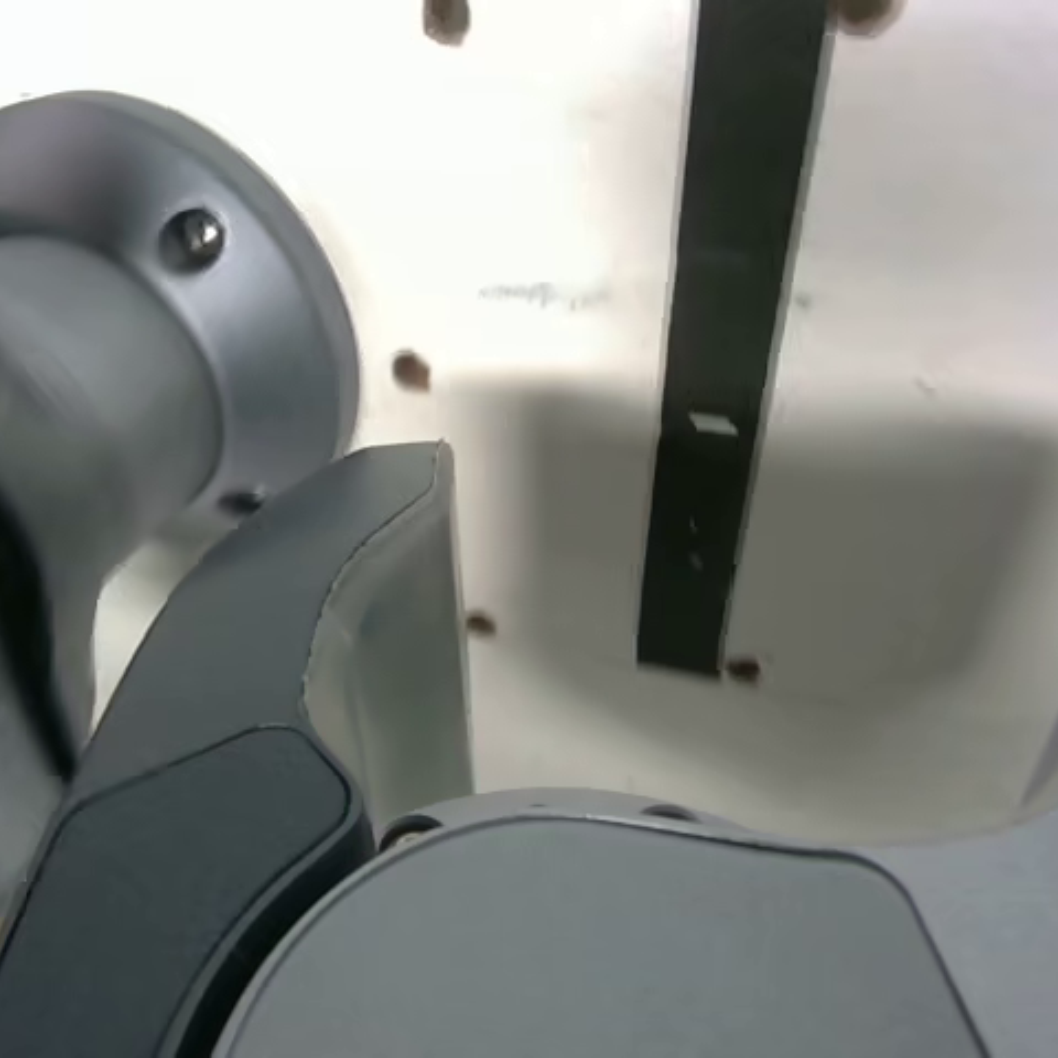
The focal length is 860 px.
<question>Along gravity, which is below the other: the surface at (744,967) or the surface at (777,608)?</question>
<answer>The surface at (777,608)</answer>
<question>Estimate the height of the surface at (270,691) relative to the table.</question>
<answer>About 11.1 cm</answer>
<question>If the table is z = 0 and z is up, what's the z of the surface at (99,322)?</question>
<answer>About 3.8 cm</answer>
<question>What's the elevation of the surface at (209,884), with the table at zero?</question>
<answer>About 12.9 cm</answer>
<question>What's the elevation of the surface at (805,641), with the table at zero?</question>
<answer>About 0.0 cm</answer>
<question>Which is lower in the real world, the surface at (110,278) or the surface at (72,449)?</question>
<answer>The surface at (110,278)</answer>
